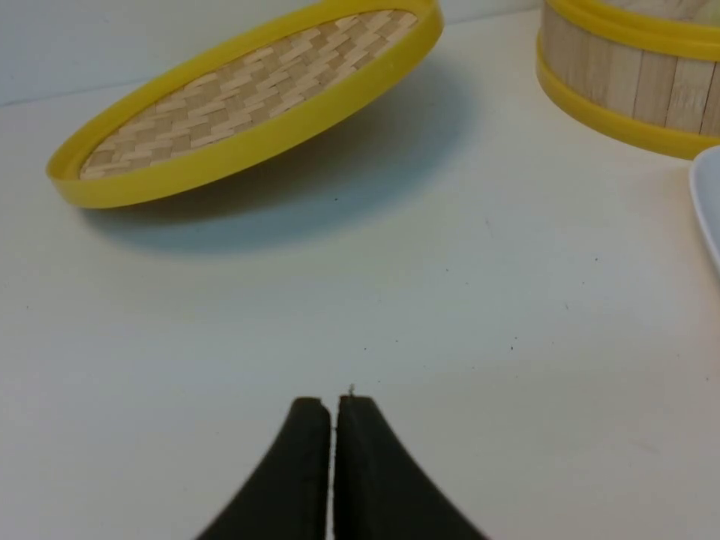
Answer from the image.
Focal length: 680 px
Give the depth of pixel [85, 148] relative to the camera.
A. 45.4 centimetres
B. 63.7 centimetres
A

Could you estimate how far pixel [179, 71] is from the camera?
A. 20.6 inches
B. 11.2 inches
A

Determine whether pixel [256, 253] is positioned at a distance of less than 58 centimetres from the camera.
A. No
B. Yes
B

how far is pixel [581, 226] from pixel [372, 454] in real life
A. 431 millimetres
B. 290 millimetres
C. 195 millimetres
B

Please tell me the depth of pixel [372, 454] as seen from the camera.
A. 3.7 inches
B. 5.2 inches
A

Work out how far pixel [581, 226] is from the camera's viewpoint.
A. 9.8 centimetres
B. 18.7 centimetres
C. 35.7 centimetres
C

